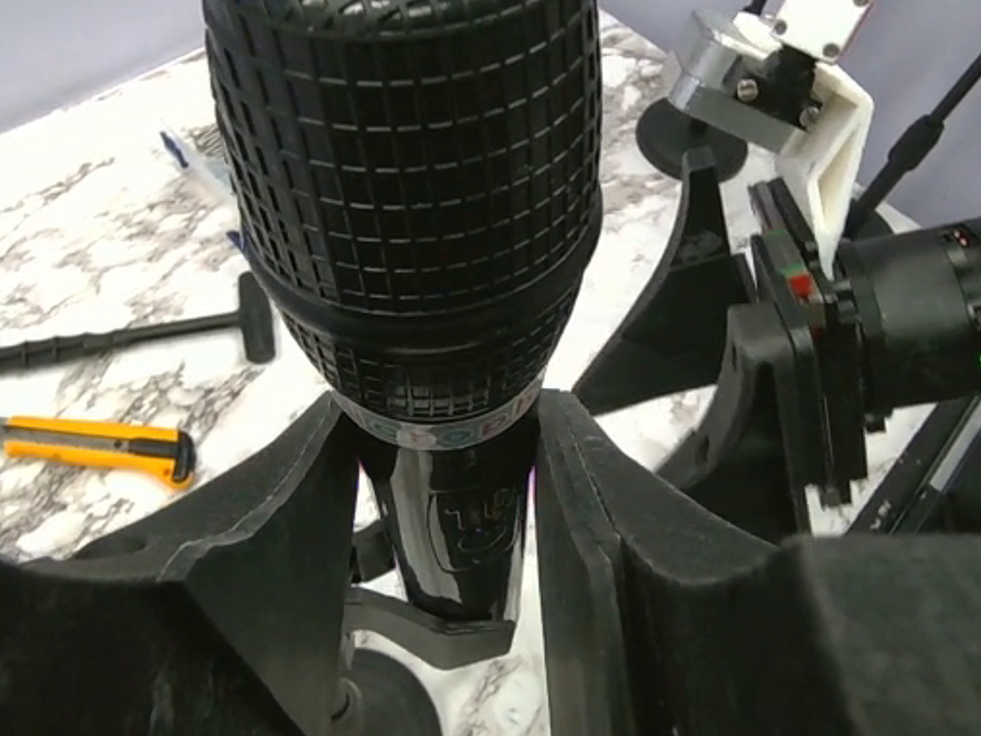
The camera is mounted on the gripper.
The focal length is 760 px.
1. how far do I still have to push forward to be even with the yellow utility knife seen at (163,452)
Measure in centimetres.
16.5
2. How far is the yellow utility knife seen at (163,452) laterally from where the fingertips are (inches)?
8.1 to the left
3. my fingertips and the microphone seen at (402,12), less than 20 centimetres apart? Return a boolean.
true
